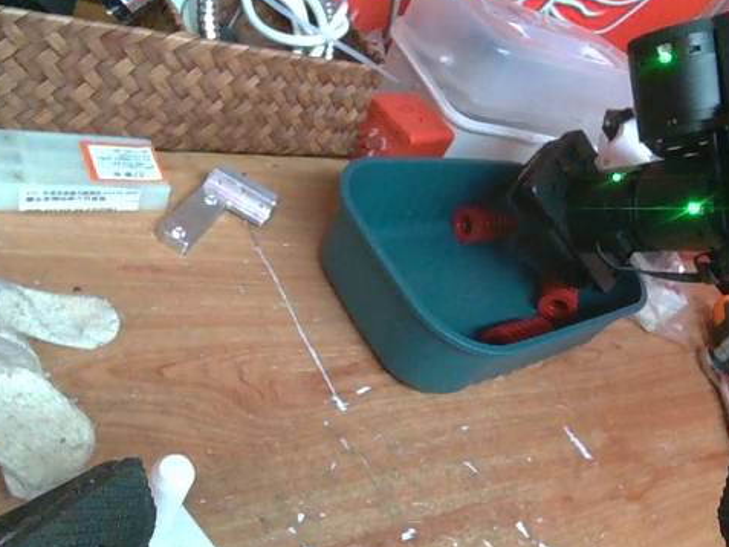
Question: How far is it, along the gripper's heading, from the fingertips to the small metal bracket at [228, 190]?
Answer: Roughly 0.303 meters.

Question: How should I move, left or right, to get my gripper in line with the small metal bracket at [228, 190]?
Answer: Left.

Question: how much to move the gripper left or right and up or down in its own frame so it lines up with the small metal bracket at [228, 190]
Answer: Left by 0.136 meters and down by 0.045 meters.

